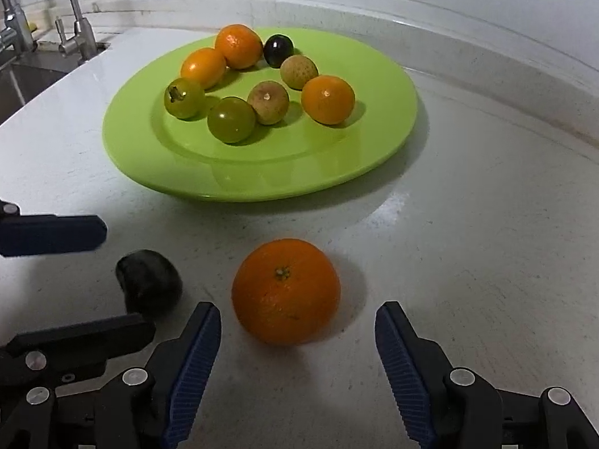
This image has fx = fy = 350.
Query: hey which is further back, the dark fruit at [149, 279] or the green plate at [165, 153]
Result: I think the green plate.
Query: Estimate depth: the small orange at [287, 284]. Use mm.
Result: Roughly 117mm.
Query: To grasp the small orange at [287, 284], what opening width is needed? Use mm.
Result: 40mm or so.
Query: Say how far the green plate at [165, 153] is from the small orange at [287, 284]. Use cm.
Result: ~12.2cm
